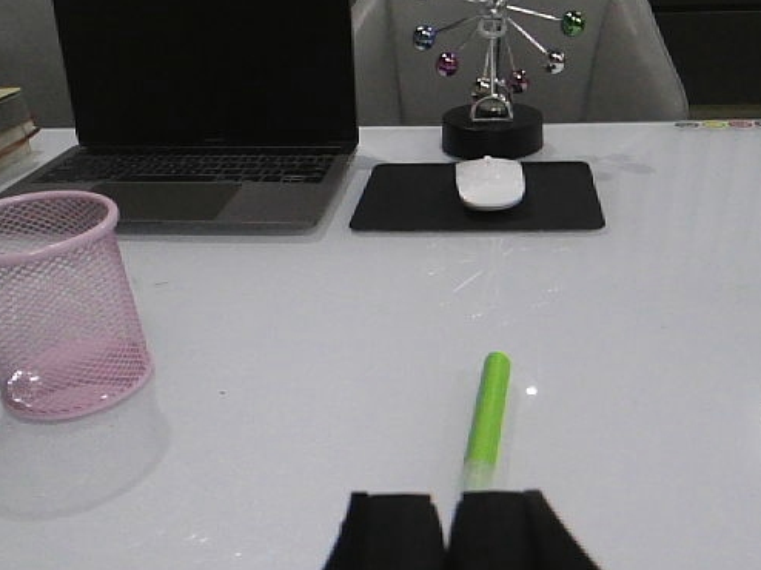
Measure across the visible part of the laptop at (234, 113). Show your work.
True size ~ 29.5 cm
Edge pixels: (73, 113), (355, 113)
Size in pixels = 355 - 73 = 282 px
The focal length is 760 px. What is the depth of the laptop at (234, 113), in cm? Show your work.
Distance from the camera = focal length * true size / size in pixels = 760 * 29.5 / 282 = 79.5 cm
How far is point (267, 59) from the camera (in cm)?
75.8
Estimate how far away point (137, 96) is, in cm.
78.3
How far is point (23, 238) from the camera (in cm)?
42.3
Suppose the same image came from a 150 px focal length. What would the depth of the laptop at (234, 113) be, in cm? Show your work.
Distance from the camera = focal length * true size / size in pixels = 150 * 29.5 / 282 = 15.7 cm
